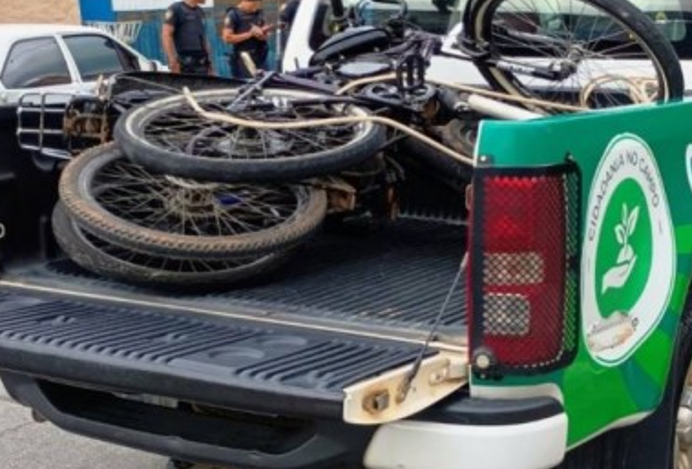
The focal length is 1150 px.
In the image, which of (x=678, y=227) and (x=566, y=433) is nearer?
(x=566, y=433)

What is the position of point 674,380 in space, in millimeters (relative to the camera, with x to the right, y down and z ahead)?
(1000, 445, 3466)

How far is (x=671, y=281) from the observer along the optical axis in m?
3.32

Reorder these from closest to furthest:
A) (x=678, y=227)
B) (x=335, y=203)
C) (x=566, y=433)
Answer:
(x=566, y=433) < (x=678, y=227) < (x=335, y=203)

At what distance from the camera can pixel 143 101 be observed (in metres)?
4.21

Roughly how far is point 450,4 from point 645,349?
225cm

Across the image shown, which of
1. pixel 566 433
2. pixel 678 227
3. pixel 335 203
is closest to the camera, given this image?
pixel 566 433

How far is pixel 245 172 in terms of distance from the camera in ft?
11.1

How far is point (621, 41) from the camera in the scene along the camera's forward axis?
15.1 feet

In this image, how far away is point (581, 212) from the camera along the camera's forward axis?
9.26 ft

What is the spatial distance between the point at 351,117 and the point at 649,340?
1166mm

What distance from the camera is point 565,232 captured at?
277cm

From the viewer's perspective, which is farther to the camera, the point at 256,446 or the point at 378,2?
the point at 378,2

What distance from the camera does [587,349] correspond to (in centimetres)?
290

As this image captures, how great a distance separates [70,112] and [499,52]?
1.70m

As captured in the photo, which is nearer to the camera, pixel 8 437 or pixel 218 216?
pixel 218 216

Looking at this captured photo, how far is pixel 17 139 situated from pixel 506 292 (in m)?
1.99

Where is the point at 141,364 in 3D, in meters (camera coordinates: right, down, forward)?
(-0.50, 0.32, 2.88)

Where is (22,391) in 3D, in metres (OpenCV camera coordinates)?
(-0.91, 0.44, 3.30)

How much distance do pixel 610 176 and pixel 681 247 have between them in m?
0.58

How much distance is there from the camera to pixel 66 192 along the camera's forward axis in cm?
362

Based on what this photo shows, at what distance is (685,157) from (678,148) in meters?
0.07

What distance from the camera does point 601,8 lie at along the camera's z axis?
12.2 ft
